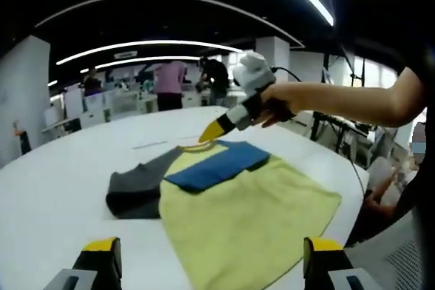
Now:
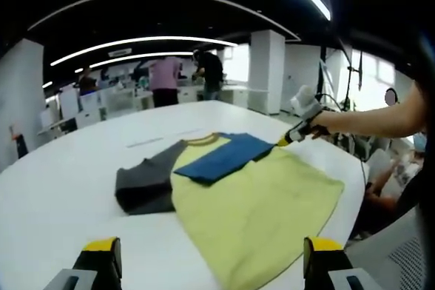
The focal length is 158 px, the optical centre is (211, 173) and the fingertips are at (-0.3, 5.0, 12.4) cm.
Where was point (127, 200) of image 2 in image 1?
[117, 204]
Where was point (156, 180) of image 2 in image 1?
[147, 186]
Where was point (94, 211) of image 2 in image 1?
[86, 214]
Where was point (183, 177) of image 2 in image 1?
[172, 185]
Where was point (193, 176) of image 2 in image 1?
[182, 184]
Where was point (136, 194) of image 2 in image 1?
[126, 199]
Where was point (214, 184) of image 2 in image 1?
[203, 193]
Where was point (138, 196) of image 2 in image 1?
[128, 201]
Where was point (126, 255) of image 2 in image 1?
[123, 257]
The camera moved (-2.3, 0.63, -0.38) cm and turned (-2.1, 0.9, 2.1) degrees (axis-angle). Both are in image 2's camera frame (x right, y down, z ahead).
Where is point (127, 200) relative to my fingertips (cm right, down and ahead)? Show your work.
Match in image 1: (117, 204)
Lens distortion: too large to triangulate
Depth by eye: about 25.0 cm
Right of the camera: about -15.0 cm
Down from the camera: about 5.0 cm
Offset = (right, down, depth) - fingertips = (-15.0, 5.0, 25.0) - (-0.3, 5.0, 12.4) = (-14.7, 0.0, 12.6) cm
Between the fingers? no
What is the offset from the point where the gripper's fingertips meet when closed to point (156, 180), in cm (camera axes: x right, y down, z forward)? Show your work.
Match in image 1: (147, 186)
Lens distortion: too large to triangulate
Depth by eye: about 30.7 cm
Right of the camera: about -11.2 cm
Down from the camera: about 1.6 cm
Offset = (right, down, depth) - fingertips = (-11.2, 1.6, 30.7) - (-0.3, 5.0, 12.4) = (-10.9, -3.4, 18.3) cm
Between the fingers? no
